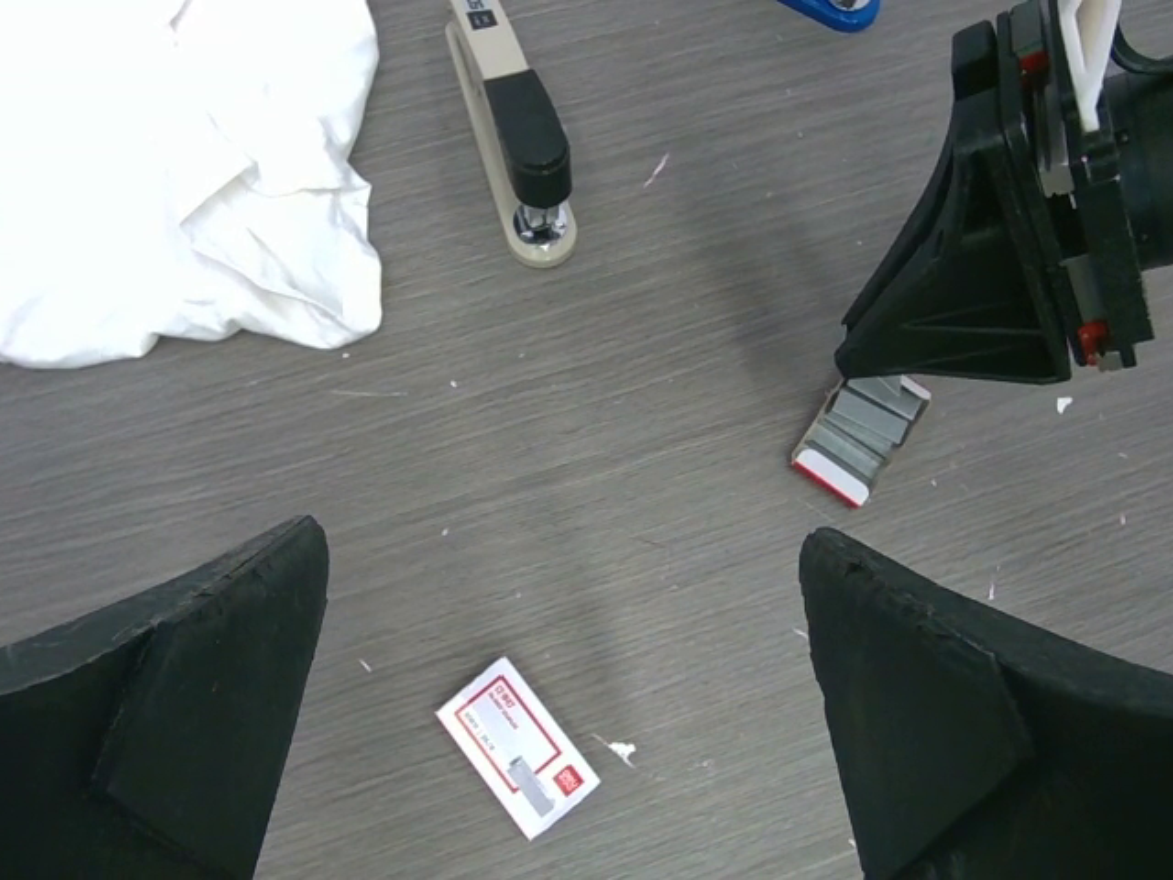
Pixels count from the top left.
[request] Across, is the white-and-red box at (530,765) bigger than 2 centimeters? Return a boolean.
[reply] True
[request] Find the depth of the stapler at (521,138). Roughly is fine.
[reply] 35 centimeters
[request] Length of the white-and-red box at (530,765)? Roughly is fine.
[reply] 7 centimeters
